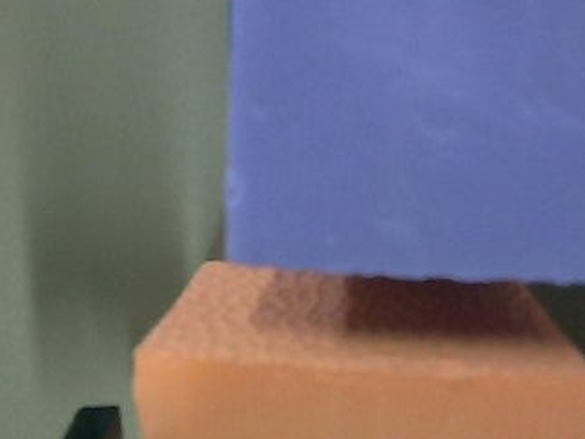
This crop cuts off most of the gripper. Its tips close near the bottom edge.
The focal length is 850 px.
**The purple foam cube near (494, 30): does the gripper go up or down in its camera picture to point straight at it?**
up

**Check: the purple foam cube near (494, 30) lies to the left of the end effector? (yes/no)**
no

